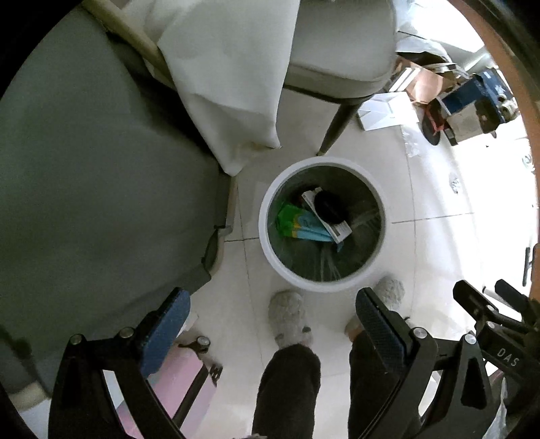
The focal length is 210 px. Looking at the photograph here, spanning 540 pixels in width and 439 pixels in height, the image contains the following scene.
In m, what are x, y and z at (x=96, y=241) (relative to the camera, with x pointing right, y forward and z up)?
(-0.199, 0.173, -0.016)

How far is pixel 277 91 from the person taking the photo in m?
0.21

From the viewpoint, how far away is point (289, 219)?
48.3 centimetres

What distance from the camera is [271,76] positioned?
0.19 m

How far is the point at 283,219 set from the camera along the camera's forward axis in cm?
48.3

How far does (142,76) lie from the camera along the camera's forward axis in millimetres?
173

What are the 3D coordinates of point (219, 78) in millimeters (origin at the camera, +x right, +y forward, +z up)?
(-62, 194, 178)

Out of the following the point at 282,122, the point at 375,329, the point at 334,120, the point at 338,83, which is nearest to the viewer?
the point at 375,329

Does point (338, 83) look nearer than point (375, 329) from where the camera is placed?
No

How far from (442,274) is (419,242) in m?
0.20

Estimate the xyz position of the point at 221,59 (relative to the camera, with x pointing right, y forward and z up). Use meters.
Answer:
(-0.056, 0.170, 0.188)

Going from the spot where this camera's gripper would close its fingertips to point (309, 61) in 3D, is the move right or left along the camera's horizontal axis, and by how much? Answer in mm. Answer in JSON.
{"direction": "right", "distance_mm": 44}

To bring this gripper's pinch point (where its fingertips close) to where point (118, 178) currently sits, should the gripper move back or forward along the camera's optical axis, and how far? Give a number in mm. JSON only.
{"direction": "forward", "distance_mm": 61}

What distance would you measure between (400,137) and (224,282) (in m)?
0.78

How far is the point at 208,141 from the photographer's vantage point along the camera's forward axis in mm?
367

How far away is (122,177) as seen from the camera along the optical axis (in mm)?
199

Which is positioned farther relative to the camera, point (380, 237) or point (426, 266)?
point (426, 266)

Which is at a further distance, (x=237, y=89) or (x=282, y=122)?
(x=282, y=122)

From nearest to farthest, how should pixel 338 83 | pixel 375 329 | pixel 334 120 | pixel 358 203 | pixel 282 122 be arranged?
pixel 375 329, pixel 338 83, pixel 334 120, pixel 358 203, pixel 282 122

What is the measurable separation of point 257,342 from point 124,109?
74.9 centimetres

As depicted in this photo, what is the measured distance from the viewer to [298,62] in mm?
179

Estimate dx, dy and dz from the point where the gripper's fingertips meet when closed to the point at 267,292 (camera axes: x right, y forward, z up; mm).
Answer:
(-13, 511, -174)

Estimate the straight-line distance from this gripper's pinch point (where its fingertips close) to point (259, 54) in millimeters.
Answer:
223

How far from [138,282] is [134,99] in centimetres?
26.0

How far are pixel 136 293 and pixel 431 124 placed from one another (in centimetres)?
98.5

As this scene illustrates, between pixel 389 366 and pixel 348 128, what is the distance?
0.68 m

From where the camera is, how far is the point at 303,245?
0.49 metres
